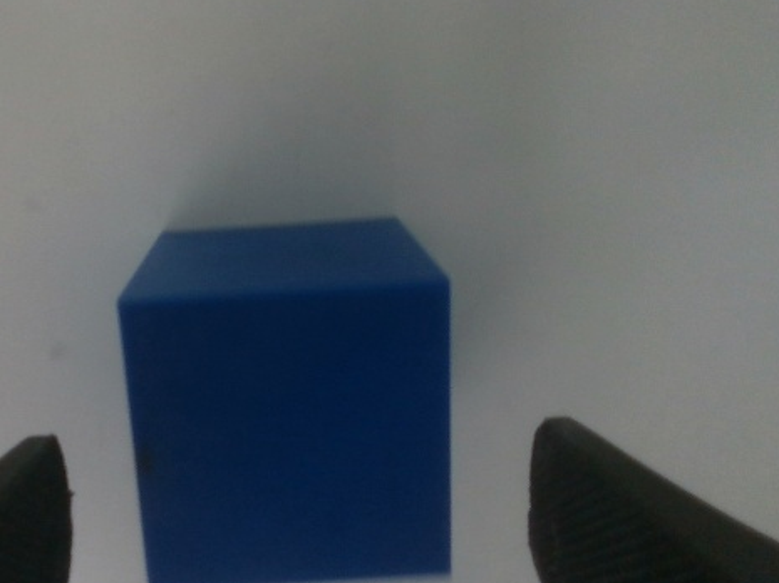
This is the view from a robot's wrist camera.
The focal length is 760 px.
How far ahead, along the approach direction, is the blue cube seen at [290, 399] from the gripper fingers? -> 11mm
